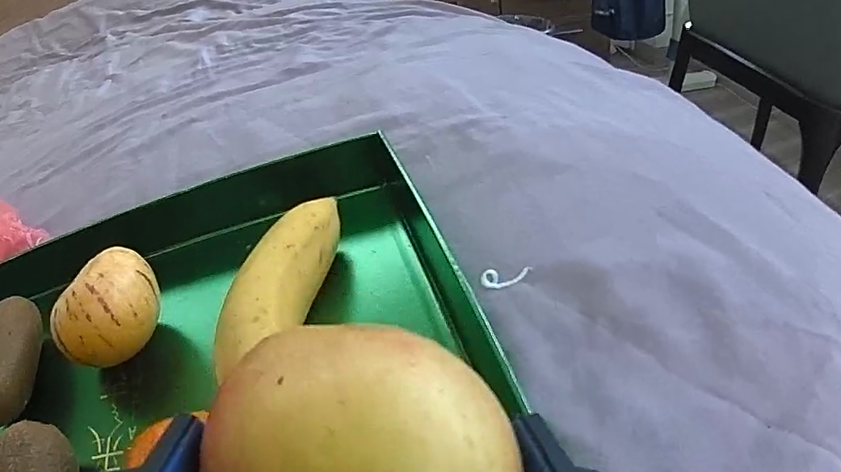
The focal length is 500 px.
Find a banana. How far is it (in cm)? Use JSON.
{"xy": [276, 280], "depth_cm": 18.2}
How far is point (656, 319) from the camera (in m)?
0.16
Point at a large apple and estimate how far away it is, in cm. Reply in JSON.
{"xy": [365, 457], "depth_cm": 8.3}
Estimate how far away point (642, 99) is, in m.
0.30
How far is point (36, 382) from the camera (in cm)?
20.5
